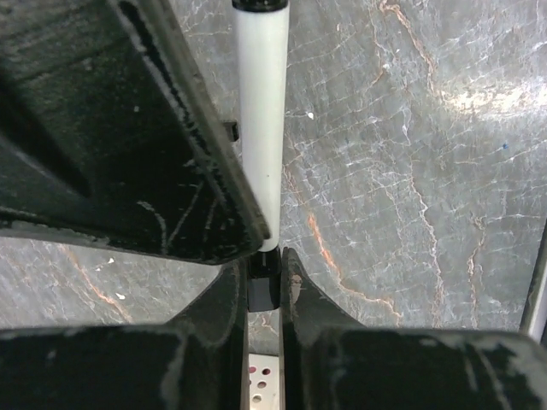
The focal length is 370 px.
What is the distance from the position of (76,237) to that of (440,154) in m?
0.243

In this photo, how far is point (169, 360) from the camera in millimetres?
32

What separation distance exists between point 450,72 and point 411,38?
0.106ft

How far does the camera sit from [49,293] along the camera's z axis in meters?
0.430

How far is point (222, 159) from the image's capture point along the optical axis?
0.061 meters

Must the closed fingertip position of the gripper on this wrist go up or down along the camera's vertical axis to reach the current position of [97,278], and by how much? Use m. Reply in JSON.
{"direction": "down", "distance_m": 0.061}

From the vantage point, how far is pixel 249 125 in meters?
0.080

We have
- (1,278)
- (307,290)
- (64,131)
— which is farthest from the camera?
(1,278)

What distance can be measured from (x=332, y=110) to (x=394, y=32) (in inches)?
2.39

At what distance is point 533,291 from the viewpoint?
281 millimetres

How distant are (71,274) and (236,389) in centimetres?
41.5

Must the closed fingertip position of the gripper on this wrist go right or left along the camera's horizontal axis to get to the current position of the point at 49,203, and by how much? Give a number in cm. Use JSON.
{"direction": "left", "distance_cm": 3.3}

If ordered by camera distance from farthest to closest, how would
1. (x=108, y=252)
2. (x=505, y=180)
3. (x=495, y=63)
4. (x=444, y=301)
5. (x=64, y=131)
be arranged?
1. (x=108, y=252)
2. (x=444, y=301)
3. (x=505, y=180)
4. (x=495, y=63)
5. (x=64, y=131)

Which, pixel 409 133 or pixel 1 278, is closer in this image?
pixel 409 133

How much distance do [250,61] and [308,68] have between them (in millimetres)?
191

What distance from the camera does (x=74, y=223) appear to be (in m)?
0.061

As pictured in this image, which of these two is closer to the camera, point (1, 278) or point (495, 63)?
point (495, 63)

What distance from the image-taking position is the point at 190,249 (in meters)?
0.072

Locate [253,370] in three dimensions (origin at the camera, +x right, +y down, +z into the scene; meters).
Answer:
(-0.004, 0.030, 0.067)

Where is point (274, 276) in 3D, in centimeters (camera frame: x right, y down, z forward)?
(0.0, 2.1, 11.0)

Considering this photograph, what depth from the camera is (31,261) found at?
41.2 cm

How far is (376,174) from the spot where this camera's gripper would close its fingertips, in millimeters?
149

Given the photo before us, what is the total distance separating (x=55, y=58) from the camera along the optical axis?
4.5cm

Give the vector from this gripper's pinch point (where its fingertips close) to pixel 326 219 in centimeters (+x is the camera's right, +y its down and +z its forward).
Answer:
(4.5, -0.8, 14.7)

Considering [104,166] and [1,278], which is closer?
[104,166]

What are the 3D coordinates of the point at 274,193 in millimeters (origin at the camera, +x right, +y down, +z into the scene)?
(0, -3, 93)

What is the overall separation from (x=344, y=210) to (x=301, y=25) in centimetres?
13.6
